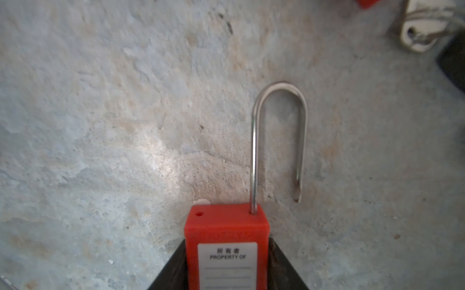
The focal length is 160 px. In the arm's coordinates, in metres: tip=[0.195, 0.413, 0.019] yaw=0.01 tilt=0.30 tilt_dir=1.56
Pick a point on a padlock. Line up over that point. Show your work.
Padlock: at (226, 231)
Going straight down, the gripper lands at: (222, 249)
Gap right in the image: about 0.002 m
Gap up in the image: about 0.021 m
Image right, in the arm's axes = (cos(yaw), sin(yaw)) = (cos(0.01), sin(0.01)) = (1.000, 0.010)
Image up, in the arm's axes = (-sin(yaw), cos(yaw)) = (-0.010, 1.000)
Move = gap right * image right + gap up * image up = 0.002 * (1.000, 0.010) + 0.021 * (-0.010, 1.000) = (0.002, 0.021) m
Target = tip + move = (0.195, 0.413) + (0.002, 0.021) = (0.197, 0.434) m
Length of the move = sqrt(0.002^2 + 0.021^2) = 0.021 m
Lined up before moving (within 0.02 m)? 0.021 >= 0.02, so no
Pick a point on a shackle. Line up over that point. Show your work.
Shackle: at (278, 86)
Going straight down, the gripper lands at: (222, 249)
Gap right in the image: about 0.028 m
Gap up in the image: about 0.083 m
Image right, in the arm's axes = (cos(yaw), sin(yaw)) = (cos(0.01), sin(0.01)) = (1.000, 0.010)
Image up, in the arm's axes = (-sin(yaw), cos(yaw)) = (-0.010, 1.000)
Move = gap right * image right + gap up * image up = 0.028 * (1.000, 0.010) + 0.083 * (-0.010, 1.000) = (0.027, 0.083) m
Target = tip + move = (0.195, 0.413) + (0.027, 0.083) = (0.222, 0.496) m
Length of the move = sqrt(0.027^2 + 0.083^2) = 0.087 m
Lined up before moving (within 0.02 m)? 0.087 >= 0.02, so no
